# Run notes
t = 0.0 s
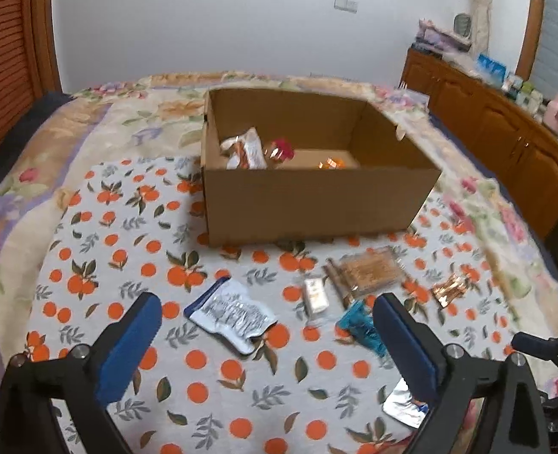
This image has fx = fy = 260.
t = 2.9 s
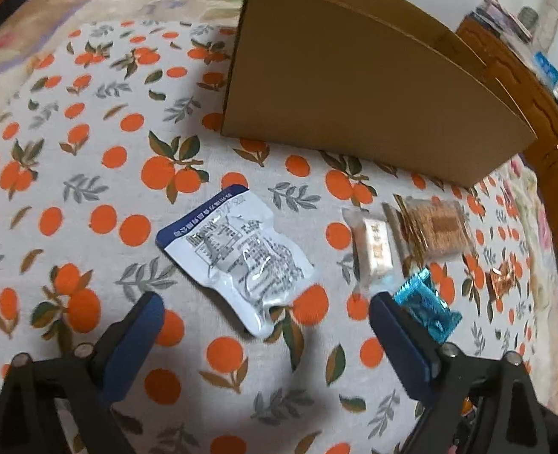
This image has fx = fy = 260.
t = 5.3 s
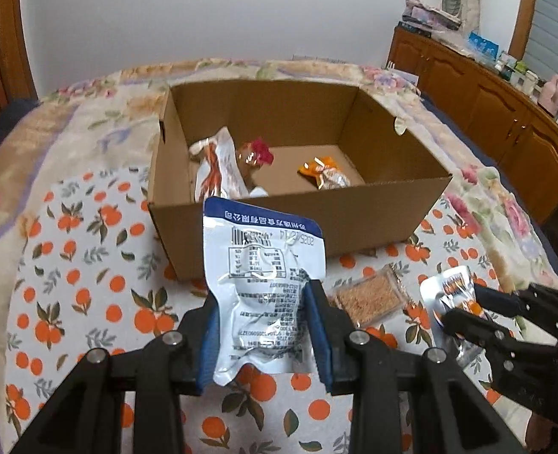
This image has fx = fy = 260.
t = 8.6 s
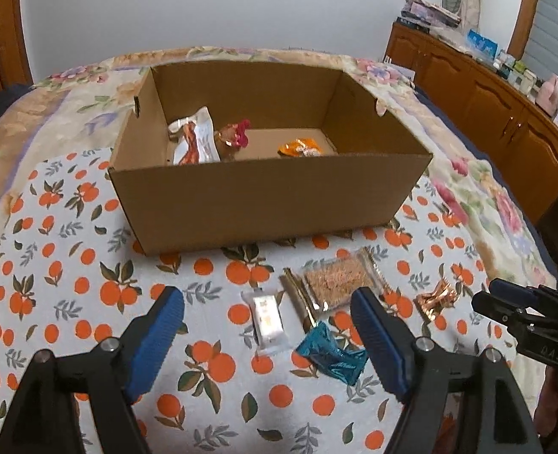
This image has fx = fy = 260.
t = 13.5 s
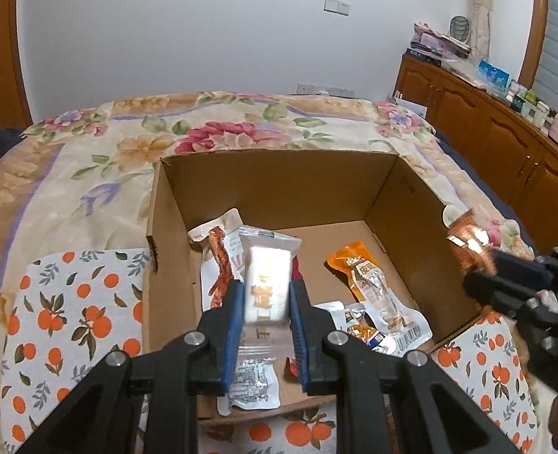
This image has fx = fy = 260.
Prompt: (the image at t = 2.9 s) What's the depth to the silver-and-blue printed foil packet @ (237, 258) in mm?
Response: That's 141mm.

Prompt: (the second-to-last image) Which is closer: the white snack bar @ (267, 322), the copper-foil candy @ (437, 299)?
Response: The white snack bar is closer to the camera.

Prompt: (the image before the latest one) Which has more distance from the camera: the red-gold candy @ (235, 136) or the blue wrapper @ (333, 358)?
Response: The red-gold candy is more distant.

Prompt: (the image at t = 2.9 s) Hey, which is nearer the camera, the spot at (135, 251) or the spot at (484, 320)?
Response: The nearer one is the spot at (135, 251).

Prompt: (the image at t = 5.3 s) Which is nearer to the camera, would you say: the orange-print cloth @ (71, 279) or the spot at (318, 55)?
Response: The orange-print cloth @ (71, 279), I think.

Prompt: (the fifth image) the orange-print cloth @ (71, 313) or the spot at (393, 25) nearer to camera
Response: It looks like the orange-print cloth @ (71, 313) is nearer.

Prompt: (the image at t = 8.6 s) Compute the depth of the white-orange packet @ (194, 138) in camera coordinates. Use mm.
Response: It's 337mm away.

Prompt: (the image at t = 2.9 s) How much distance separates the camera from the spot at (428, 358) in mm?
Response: It's 66mm away.

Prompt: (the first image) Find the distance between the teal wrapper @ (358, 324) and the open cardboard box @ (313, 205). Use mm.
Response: Roughly 143mm.

